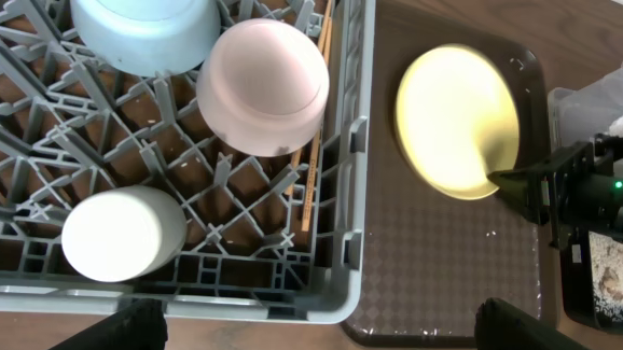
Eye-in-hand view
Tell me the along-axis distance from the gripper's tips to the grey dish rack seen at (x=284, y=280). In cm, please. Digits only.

19.1

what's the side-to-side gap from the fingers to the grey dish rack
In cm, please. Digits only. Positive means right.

-3.0

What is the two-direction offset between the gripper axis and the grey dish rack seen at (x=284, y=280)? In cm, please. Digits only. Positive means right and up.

-3.0, -14.7

